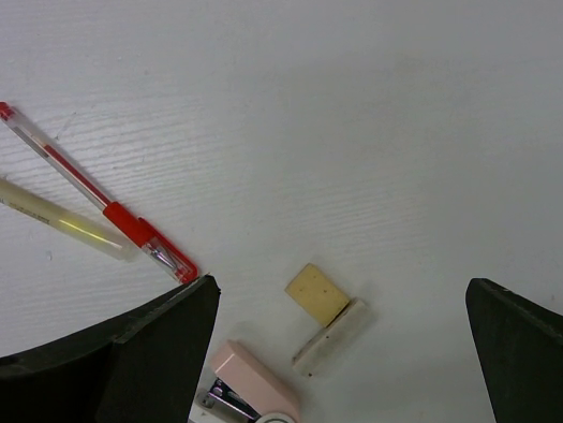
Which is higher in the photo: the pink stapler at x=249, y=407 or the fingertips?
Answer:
the fingertips
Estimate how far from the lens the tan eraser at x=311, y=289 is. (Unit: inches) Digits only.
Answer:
9
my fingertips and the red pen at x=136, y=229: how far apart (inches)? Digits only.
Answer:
6
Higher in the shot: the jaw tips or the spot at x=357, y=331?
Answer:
the jaw tips
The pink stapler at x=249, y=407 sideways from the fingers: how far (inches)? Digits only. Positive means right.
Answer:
-2
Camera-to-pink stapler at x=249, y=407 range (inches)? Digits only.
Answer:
9
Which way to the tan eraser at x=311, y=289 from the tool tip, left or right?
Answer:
left
